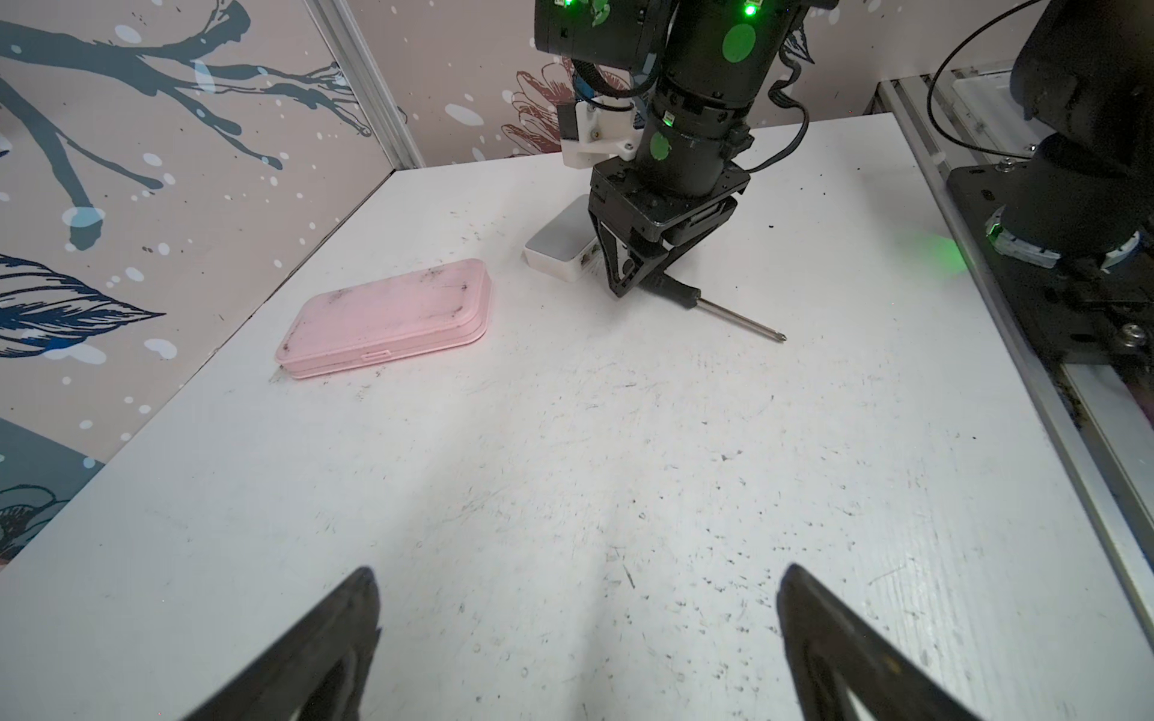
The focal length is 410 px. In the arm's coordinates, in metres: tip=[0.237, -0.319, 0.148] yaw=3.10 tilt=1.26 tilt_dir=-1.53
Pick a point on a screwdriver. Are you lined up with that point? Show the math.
Screwdriver: at (659, 283)
Going straight down, the gripper lands at: (643, 682)
Error right in the picture ~ 0.048 m
Error up in the picture ~ 0.251 m
Picture right, in the arm's axes = (cos(yaw), sin(yaw)) = (cos(3.10), sin(3.10)) = (-0.999, 0.042)
Picture up, in the arm's axes = (-sin(yaw), cos(yaw)) = (-0.042, -0.999)
Move = error right * picture right + error up * picture up = 0.048 * (-0.999, 0.042) + 0.251 * (-0.042, -0.999) = (-0.058, -0.249) m
Target = tip + move = (0.237, -0.319) + (-0.058, -0.249) = (0.179, -0.568) m
Length of the move = sqrt((-0.058)**2 + (-0.249)**2) = 0.256 m
Lined up (within 0.02 m)? 0.256 >= 0.02, so no
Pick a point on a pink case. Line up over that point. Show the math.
Pink case: at (422, 311)
Going straight down, the gripper lands at: (643, 682)
Error right in the picture ~ -0.161 m
Error up in the picture ~ 0.251 m
Picture right, in the arm's axes = (cos(yaw), sin(yaw)) = (cos(3.10), sin(3.10)) = (-0.999, 0.042)
Picture up, in the arm's axes = (-sin(yaw), cos(yaw)) = (-0.042, -0.999)
Move = error right * picture right + error up * picture up = -0.161 * (-0.999, 0.042) + 0.251 * (-0.042, -0.999) = (0.150, -0.258) m
Target = tip + move = (0.237, -0.319) + (0.150, -0.258) = (0.387, -0.577) m
Length of the move = sqrt(0.150**2 + (-0.258)**2) = 0.298 m
Lined up before moving (within 0.02 m)? 0.298 >= 0.02, so no
